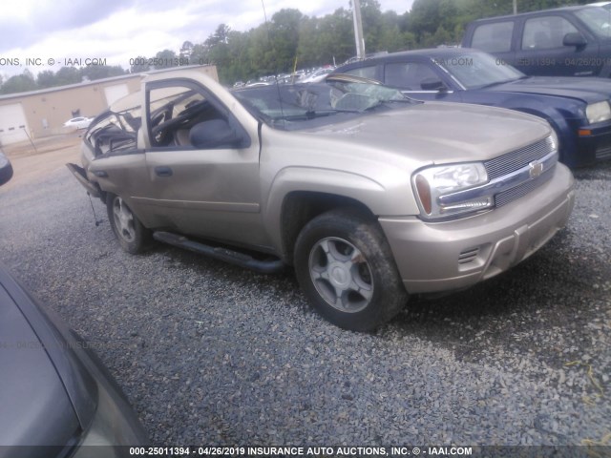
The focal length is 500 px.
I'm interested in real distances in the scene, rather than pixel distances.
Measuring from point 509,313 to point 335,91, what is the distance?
218 cm

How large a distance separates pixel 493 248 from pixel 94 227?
223 inches

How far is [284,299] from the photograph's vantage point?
11.9 ft

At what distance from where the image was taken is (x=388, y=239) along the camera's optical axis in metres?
2.66

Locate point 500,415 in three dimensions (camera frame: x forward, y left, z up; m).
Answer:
(2.22, -0.88, -0.84)

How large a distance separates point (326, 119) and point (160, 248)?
8.55 ft

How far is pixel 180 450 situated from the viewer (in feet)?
7.70

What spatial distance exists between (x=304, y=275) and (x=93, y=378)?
5.60 ft

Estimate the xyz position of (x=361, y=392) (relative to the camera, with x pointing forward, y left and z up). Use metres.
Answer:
(2.52, -0.28, -0.83)

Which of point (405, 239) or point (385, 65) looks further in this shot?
point (385, 65)

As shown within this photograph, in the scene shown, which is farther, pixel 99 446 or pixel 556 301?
pixel 556 301

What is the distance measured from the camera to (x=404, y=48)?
24.0 m

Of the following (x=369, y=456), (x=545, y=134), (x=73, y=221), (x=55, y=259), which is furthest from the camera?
(x=73, y=221)

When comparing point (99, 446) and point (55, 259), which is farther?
point (55, 259)

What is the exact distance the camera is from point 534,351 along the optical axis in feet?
8.53

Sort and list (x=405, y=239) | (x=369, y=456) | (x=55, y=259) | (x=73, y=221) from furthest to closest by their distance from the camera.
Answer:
1. (x=73, y=221)
2. (x=55, y=259)
3. (x=405, y=239)
4. (x=369, y=456)

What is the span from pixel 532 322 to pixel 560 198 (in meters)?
0.80

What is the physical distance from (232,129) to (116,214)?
2.44 metres

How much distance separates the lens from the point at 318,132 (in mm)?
3086

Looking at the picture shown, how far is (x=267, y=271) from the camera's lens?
11.2ft

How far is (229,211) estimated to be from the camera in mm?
3533

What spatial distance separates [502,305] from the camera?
307 cm

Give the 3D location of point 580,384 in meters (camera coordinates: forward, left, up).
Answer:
(2.33, -1.29, -0.73)
